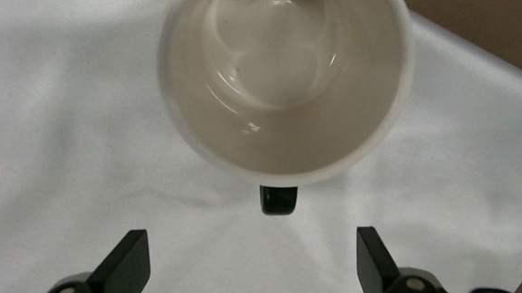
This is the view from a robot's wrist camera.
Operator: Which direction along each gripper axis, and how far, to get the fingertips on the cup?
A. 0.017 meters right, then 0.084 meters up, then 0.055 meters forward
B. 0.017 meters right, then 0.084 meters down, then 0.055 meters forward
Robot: A
